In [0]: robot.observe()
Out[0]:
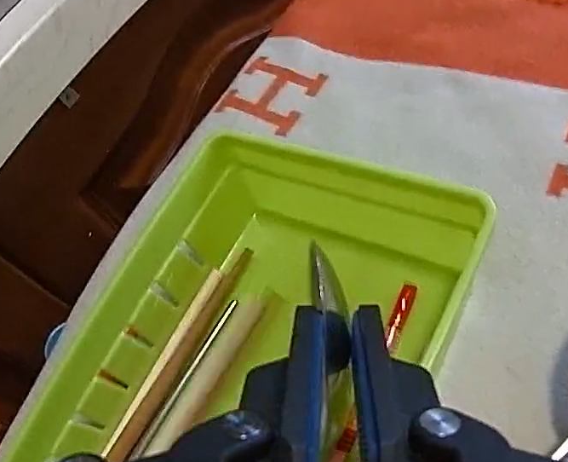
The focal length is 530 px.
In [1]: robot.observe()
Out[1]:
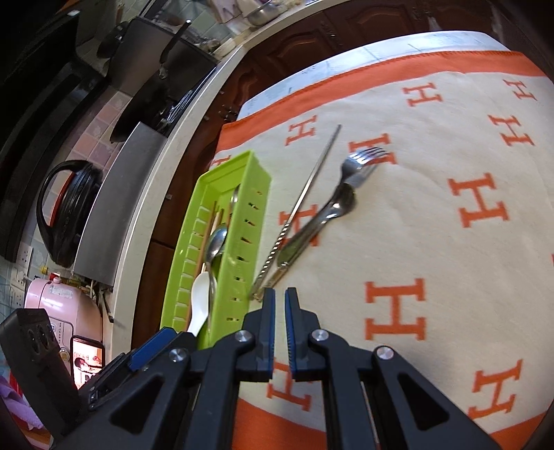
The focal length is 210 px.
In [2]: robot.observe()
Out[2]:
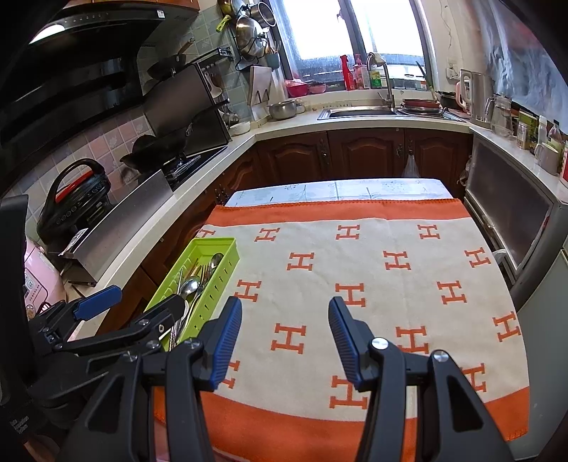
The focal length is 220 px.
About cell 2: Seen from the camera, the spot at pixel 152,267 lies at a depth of 463mm.
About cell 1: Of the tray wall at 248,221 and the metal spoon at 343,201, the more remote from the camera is the tray wall.
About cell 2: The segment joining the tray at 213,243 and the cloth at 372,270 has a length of 316mm.
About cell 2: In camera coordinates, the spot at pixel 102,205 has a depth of 446mm.
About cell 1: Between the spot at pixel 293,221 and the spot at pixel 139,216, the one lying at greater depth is the spot at pixel 139,216.
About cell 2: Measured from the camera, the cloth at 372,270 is 337mm away.
